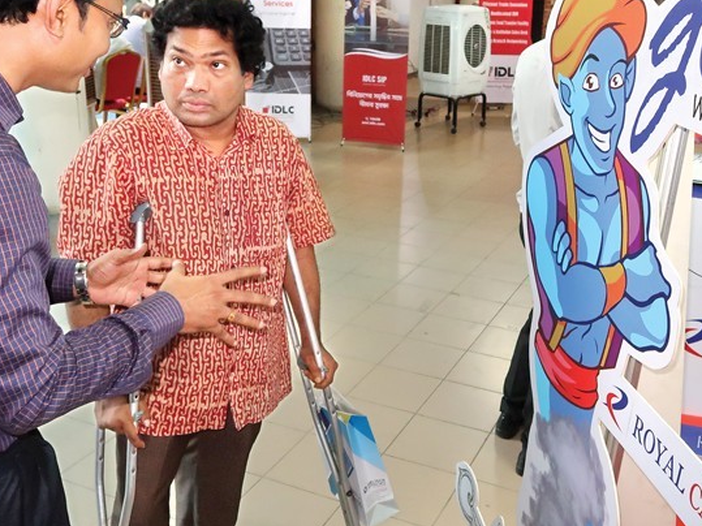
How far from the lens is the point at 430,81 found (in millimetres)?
8383

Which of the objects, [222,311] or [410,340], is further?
[410,340]

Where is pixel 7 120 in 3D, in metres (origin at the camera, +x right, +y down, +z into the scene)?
(-0.50, -0.21, 1.17)

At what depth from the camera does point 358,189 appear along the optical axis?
6295 millimetres

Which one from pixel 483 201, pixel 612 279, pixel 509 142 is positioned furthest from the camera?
pixel 509 142

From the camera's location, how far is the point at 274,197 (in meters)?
1.80

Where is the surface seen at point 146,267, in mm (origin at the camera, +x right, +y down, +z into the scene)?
(-366, 7, 1425)

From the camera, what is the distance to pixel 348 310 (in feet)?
13.3

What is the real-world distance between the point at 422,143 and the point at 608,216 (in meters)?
6.81

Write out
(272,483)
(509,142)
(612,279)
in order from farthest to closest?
(509,142) → (272,483) → (612,279)

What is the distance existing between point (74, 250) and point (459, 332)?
247cm

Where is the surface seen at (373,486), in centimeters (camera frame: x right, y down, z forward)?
(5, 52, 183)

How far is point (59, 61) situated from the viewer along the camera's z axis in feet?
3.99

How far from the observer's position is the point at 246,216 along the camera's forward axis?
1750mm

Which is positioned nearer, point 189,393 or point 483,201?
point 189,393

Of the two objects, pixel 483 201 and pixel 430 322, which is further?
pixel 483 201

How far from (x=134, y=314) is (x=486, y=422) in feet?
6.93

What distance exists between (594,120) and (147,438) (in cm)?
117

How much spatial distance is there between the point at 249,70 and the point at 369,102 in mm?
5871

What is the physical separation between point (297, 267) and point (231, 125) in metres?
0.39

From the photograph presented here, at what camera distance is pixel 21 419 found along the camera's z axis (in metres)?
1.10

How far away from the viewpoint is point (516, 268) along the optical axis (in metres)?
4.66

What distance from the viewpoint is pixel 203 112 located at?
1.68 meters
